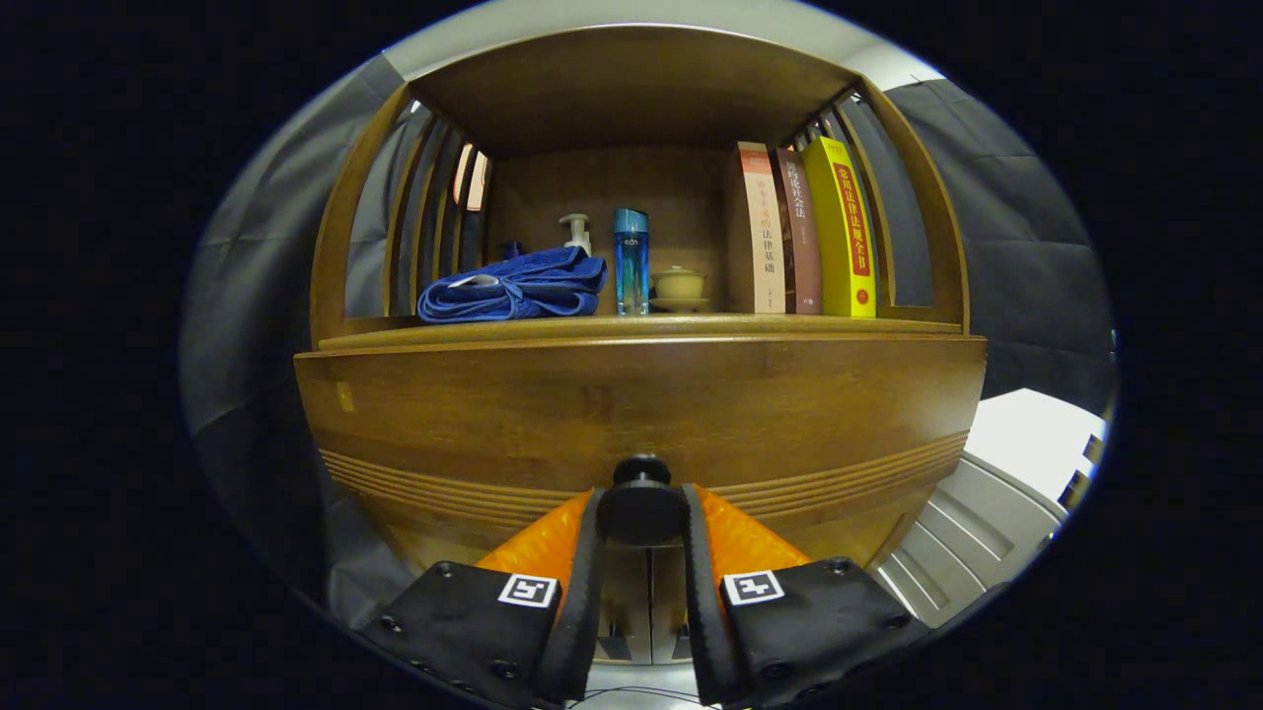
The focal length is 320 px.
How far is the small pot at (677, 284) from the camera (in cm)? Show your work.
True size ≈ 7.2 cm
Opposite edges: (654, 282), (704, 282)
Size in pixels = 704 − 654 = 50 px
Distance from the camera = focal length × true size / size in pixels = 320 × 7.2 / 50 = 46.1 cm
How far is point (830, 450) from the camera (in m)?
0.18
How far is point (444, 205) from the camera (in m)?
0.35
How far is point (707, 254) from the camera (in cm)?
52.6
